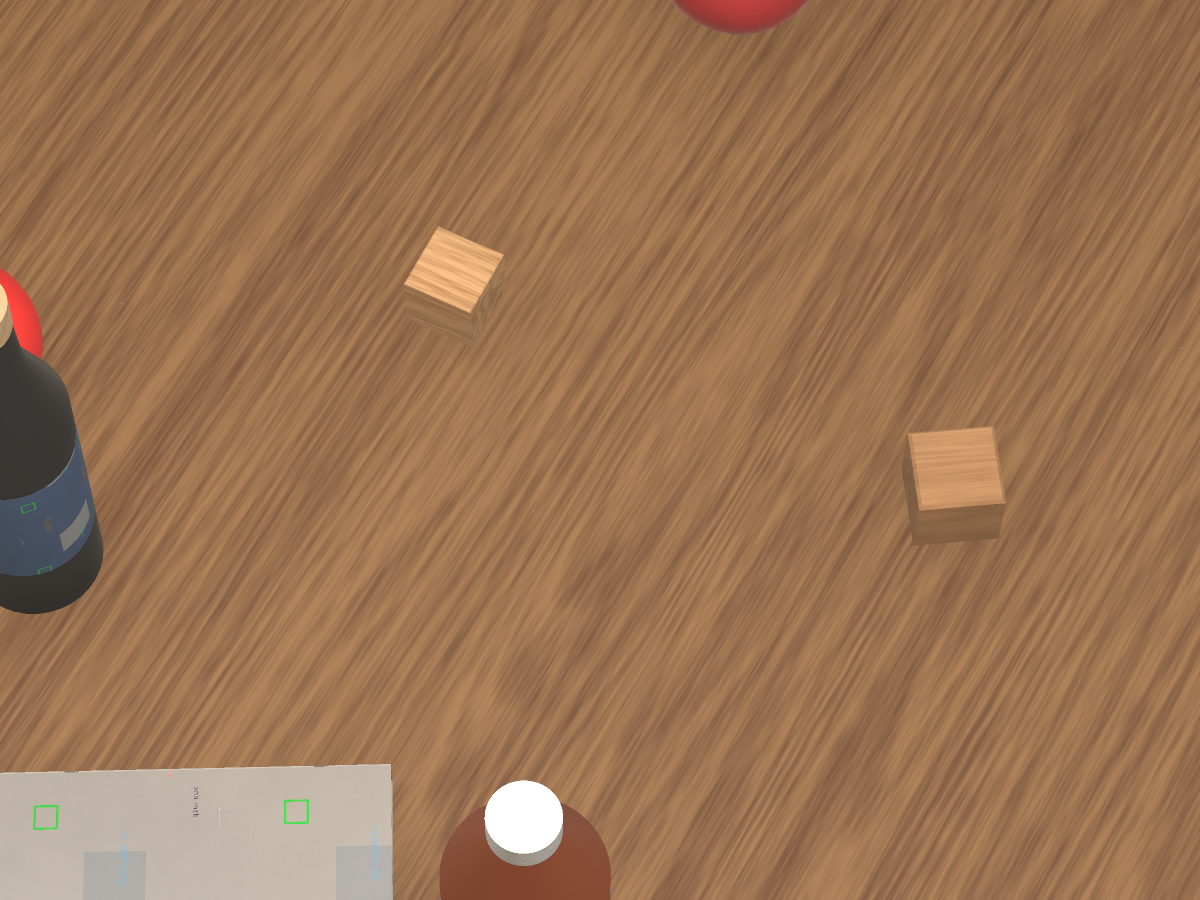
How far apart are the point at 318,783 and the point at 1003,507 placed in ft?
1.073

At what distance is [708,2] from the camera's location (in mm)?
1906

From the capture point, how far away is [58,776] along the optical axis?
1.759m

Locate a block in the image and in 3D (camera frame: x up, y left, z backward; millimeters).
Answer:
(953, 485), at (-16, -157, -1801)

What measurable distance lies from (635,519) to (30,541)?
10.87 inches

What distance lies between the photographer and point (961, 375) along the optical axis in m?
1.870

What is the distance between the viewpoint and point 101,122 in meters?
1.928

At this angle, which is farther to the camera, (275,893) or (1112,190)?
(1112,190)

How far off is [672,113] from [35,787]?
17.74 inches

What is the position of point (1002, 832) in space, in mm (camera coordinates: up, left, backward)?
(-167, -176, -1768)

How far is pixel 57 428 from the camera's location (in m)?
1.692

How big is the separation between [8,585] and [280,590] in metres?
0.122

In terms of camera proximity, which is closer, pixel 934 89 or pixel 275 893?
pixel 275 893

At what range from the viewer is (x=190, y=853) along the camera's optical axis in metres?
1.743

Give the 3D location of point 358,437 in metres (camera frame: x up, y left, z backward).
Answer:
(0.006, 0.110, -1.853)

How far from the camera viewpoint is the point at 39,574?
1776 millimetres

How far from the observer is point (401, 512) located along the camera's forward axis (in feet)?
6.023

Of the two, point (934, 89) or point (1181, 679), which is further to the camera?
point (934, 89)
